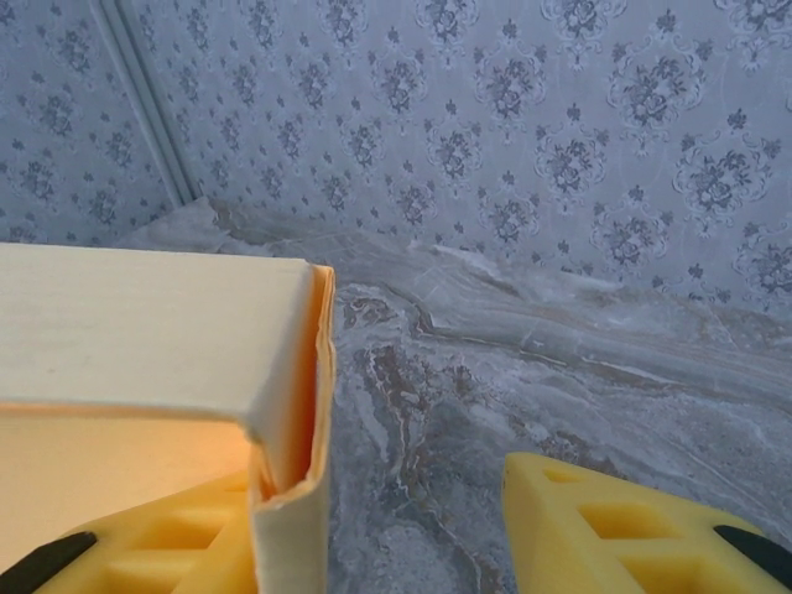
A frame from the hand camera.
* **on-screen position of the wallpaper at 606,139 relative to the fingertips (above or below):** Above.
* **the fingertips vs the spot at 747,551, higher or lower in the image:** Higher.
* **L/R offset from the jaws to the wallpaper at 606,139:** 17.4 centimeters right.
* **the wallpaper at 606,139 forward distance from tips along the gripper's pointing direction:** 34.8 centimeters.
